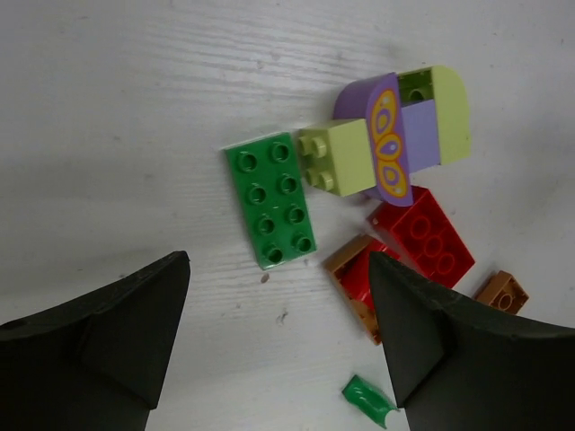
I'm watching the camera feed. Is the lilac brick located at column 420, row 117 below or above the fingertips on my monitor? Above.
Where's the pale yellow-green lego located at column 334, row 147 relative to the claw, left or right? Right.
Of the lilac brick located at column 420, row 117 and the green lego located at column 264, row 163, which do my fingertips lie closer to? The green lego.
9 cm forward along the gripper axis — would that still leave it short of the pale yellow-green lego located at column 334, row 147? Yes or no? No.
